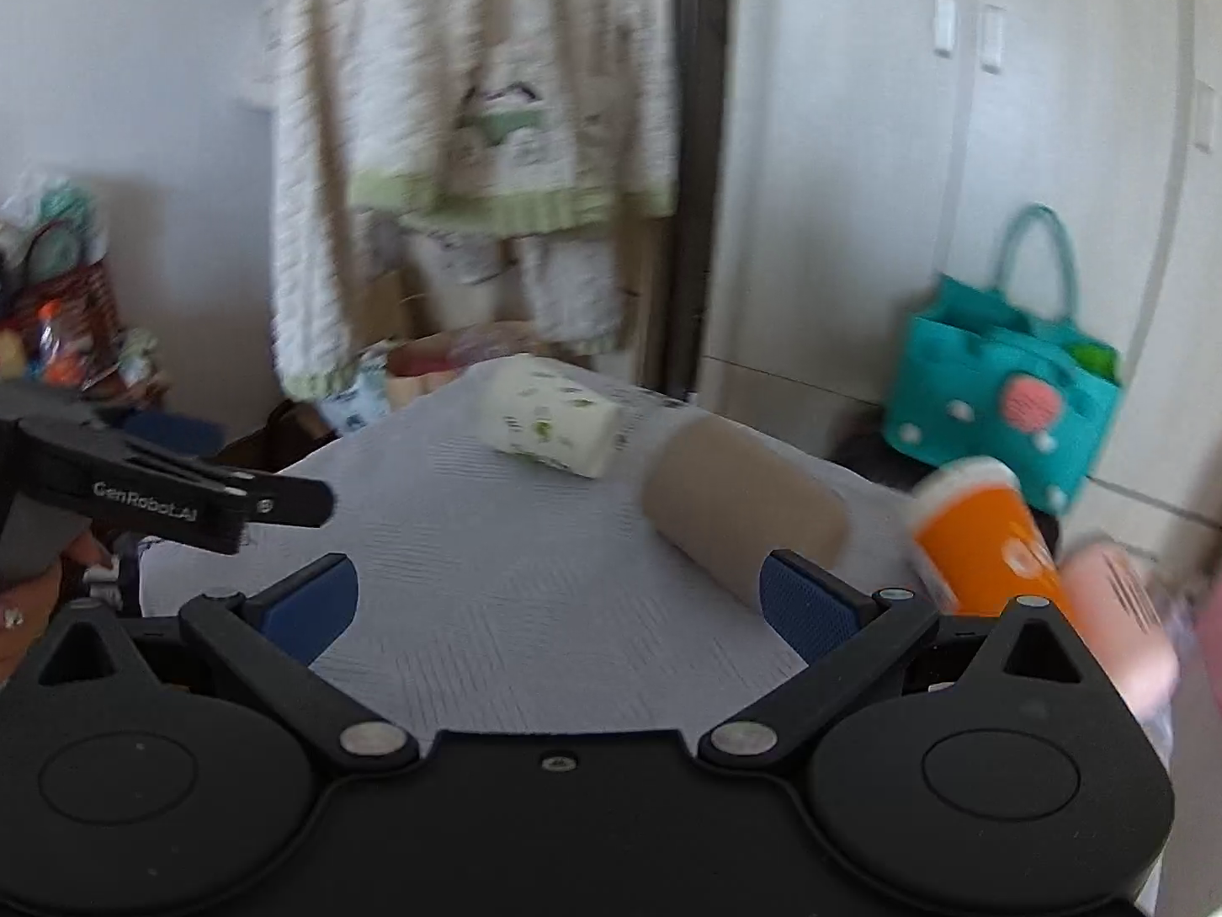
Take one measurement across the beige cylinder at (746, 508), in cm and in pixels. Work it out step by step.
Real size: about 7.1 cm
Endpoints: (705, 568), (782, 457)
Apparent size = sqrt((782 - 705)^2 + (568 - 457)^2) = 135 px
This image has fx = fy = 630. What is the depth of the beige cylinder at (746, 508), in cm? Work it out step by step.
Depth = focal length * real size / apparent size = 630 * 7.1 / 135 = 33.1 cm
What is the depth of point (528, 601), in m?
0.316
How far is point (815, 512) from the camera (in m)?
0.284
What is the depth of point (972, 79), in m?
0.608
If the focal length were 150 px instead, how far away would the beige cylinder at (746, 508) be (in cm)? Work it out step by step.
Depth = focal length * real size / apparent size = 150 * 7.1 / 135 = 7.9 cm
